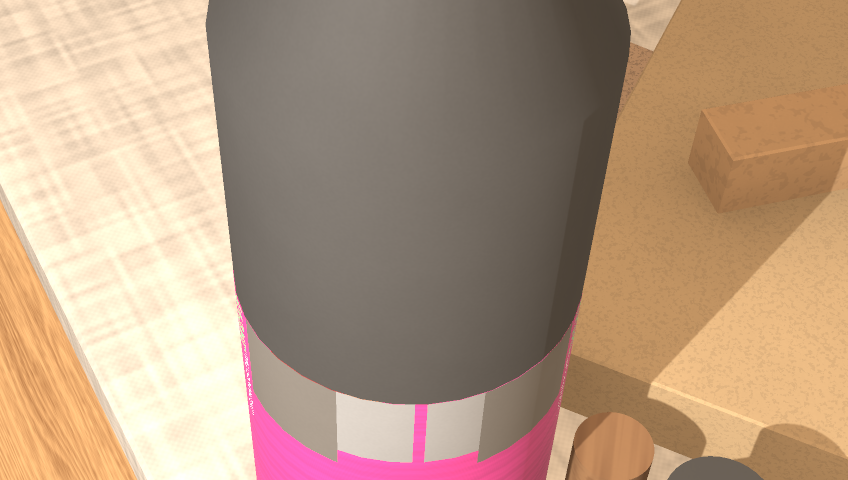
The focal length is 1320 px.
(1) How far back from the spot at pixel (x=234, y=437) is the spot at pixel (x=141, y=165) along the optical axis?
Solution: 8.9 centimeters
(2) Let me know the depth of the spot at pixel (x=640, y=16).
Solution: 64.6 centimeters
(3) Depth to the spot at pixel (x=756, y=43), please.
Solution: 51.7 centimeters
